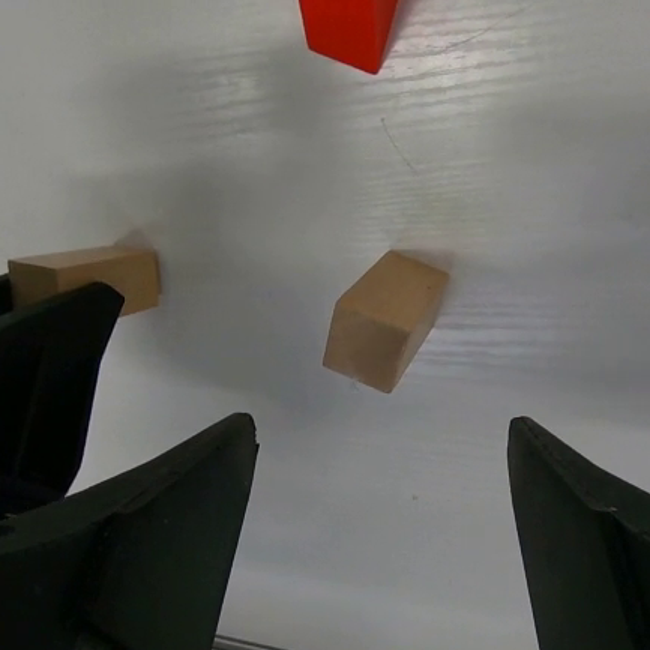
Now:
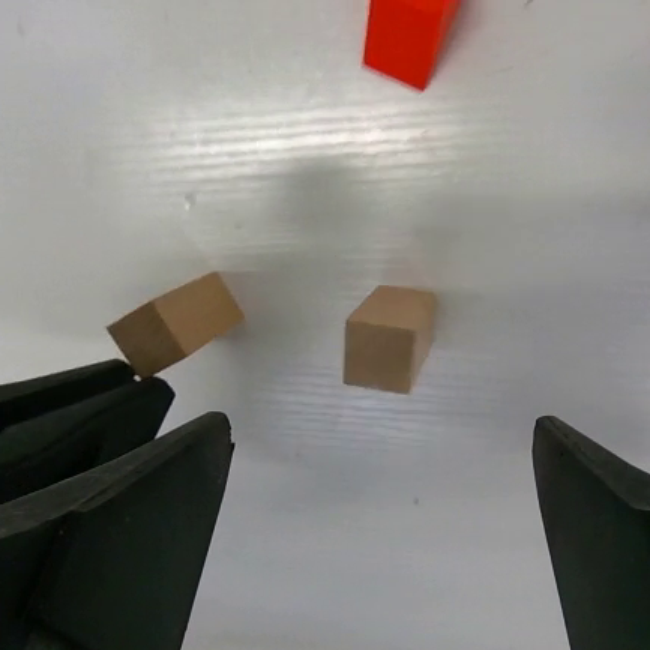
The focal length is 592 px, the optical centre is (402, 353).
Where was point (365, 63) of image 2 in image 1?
[308, 47]
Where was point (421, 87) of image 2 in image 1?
[373, 71]
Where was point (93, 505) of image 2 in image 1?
on the gripper
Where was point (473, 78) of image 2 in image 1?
[428, 56]
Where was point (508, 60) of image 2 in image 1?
[465, 32]
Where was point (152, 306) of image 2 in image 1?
moved
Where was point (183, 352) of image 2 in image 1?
moved
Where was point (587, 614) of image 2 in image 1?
on the gripper
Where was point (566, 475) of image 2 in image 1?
on the gripper
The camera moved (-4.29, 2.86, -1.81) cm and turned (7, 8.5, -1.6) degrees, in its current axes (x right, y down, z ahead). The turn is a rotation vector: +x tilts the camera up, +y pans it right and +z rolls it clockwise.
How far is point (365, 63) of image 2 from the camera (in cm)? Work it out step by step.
Same point in image 1: (308, 47)
Lens distortion: small
With the camera's turn undone = (308, 47) rotated by (-7, -8.5, 1.6) degrees = (230, 122)
Disparity in x = 230 - 365 = -135 px
Pixels from centre = 230 - 402 = -172 px
Depth = (focal length * move right - pixels from centre * move ahead) / disparity = (592 * (-4.29) - (-172) * (-1.81)) / (-135) = (-2539.68 - 311.32) / (-135) = -2851 / (-135) = 21.1 cm
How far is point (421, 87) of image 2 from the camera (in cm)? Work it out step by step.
Same point in image 1: (373, 71)
Lens distortion: small
With the camera's turn undone = (373, 71) rotated by (-7, -8.5, 1.6) degrees = (294, 150)
Disparity in x = 294 - 421 = -127 px
Pixels from centre = 294 - 402 = -108 px
Depth = (focal length * move right - pixels from centre * move ahead) / disparity = (592 * (-4.29) - (-108) * (-1.81)) / (-127) = (-2539.68 - 195.48) / (-127) = -2735.16 / (-127) = 21.5 cm
